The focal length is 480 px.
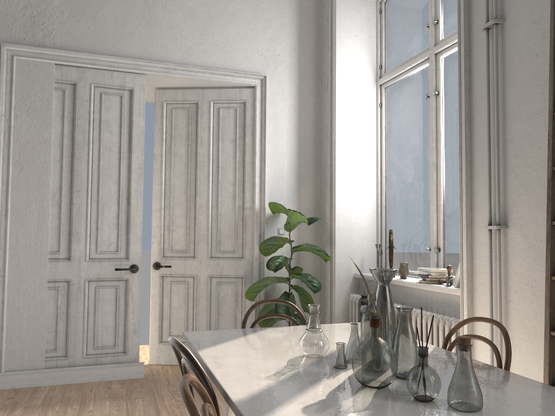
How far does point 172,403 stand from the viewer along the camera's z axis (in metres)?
3.71

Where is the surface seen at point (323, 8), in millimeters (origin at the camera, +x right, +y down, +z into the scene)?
(490, -2154, 5079)

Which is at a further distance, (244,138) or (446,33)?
(244,138)

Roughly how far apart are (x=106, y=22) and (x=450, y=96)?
10.3 ft

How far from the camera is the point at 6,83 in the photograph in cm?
414

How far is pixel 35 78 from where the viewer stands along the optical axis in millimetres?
4218

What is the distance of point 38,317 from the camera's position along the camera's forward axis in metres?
4.14

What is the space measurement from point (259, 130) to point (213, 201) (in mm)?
860

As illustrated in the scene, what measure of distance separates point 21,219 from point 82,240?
20.6 inches

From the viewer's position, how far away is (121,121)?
4.47m

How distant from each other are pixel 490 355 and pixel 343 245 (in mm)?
2153

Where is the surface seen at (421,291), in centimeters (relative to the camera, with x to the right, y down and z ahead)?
(114, 63, 380)

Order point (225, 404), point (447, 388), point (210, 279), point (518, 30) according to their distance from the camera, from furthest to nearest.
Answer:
1. point (210, 279)
2. point (225, 404)
3. point (518, 30)
4. point (447, 388)

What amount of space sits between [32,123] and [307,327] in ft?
11.0

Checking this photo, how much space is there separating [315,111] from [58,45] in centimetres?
251

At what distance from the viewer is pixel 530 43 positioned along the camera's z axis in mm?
2521

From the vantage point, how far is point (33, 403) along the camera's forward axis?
368cm

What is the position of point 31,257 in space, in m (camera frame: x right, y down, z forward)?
(-2.12, 0.39, 4.14)

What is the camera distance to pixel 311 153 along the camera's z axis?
504 centimetres

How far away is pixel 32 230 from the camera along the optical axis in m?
4.16

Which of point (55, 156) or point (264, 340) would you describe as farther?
point (55, 156)

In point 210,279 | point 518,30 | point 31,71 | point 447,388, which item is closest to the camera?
point 447,388

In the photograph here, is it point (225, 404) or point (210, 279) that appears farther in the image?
point (210, 279)
